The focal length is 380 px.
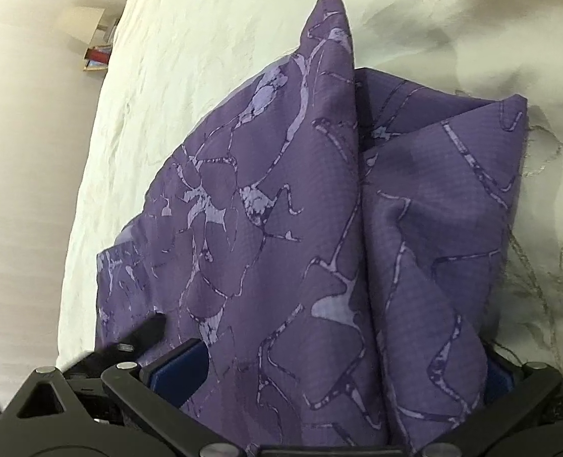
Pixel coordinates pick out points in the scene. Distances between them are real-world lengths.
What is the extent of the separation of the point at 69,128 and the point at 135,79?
122.6 centimetres

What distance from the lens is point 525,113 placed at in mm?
101

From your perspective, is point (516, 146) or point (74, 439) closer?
point (74, 439)

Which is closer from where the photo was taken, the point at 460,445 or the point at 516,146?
the point at 460,445

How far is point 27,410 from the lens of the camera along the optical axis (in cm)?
7.2

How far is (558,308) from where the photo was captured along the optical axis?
3.67 inches

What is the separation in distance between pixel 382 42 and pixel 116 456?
0.192 m

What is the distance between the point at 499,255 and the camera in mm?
97

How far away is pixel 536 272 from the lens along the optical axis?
0.328 feet

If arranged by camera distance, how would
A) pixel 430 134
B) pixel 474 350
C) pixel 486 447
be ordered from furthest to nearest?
pixel 430 134, pixel 474 350, pixel 486 447

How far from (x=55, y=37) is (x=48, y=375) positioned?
83.91 inches

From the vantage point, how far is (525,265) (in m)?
0.103

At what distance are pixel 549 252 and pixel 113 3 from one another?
2.118 metres

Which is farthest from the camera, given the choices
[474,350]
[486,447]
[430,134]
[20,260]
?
[20,260]

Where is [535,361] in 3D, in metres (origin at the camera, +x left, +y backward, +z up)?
(-0.082, -0.096, -0.042)

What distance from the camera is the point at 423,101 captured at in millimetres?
123

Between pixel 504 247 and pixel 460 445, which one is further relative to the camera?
pixel 504 247

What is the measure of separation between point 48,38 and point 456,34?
212.5 centimetres

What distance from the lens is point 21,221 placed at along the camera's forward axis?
1.449 m

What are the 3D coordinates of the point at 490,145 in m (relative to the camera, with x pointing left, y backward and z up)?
(-0.063, -0.100, 0.027)

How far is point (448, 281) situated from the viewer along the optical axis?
10.1 cm

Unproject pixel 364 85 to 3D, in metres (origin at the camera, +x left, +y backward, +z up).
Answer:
(-0.031, -0.135, 0.056)

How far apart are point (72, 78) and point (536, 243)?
2074 millimetres
